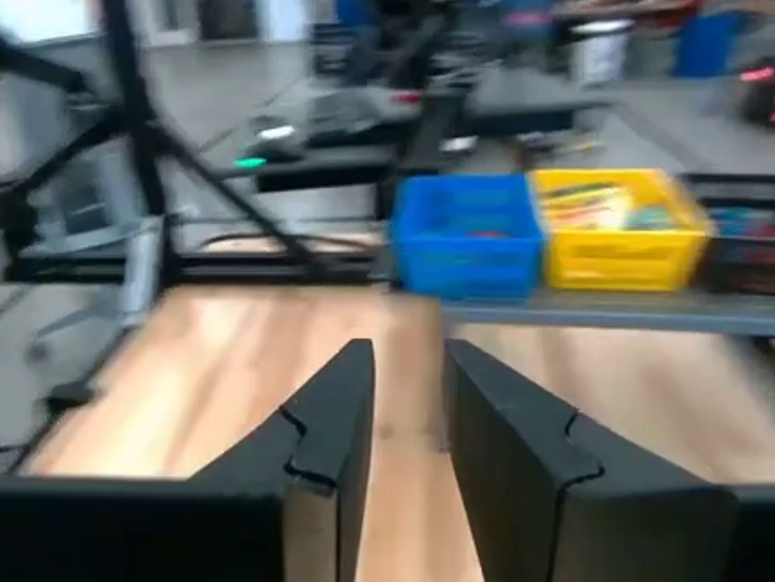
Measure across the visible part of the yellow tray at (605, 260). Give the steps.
Physical size ≈ 11.8 cm
Edge pixels: (546, 230), (709, 230)
Size in pixels = 709 - 546 = 163 px
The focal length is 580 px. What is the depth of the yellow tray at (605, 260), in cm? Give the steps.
Distance from the camera = focal length · physical size / size in pixels = 580 · 11.8 / 163 = 42.0 cm
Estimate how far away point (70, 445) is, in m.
0.56
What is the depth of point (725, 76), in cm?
528.8
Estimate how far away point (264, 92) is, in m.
4.92
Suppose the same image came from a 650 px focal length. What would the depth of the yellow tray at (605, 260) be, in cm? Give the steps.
Distance from the camera = focal length · physical size / size in pixels = 650 · 11.8 / 163 = 47.1 cm
